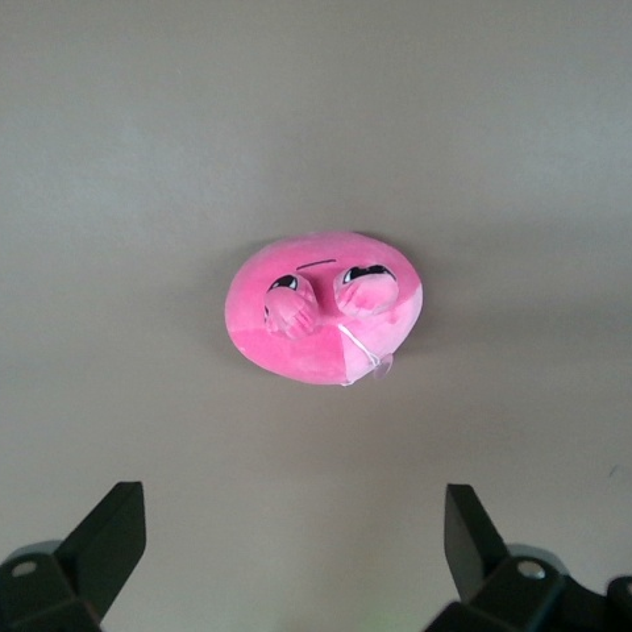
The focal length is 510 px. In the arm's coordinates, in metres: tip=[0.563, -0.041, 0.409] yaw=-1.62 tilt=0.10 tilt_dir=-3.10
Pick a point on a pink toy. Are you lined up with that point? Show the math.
Pink toy: pixel (324, 306)
Where the gripper would land: (311, 333)
Gap right in the picture ≈ 0.011 m
Gap up in the picture ≈ 0.025 m
Picture right, in the arm's axes = (cos(yaw), sin(yaw)) = (cos(-1.62), sin(-1.62)) = (-0.049, -0.999)
Picture up, in the arm's axes = (-sin(yaw), cos(yaw)) = (0.999, -0.049)
Move = gap right × picture right + gap up × picture up = 0.011 × (-0.049, -0.999) + 0.025 × (0.999, -0.049) = (0.024, -0.012) m
Goal = tip + move = (0.563, -0.041) + (0.024, -0.012) = (0.587, -0.053) m
Length of the move = √(0.024² + (-0.012)²) = 0.027 m
Lined up (within 0.02 m)? 0.027 ≥ 0.02, so no
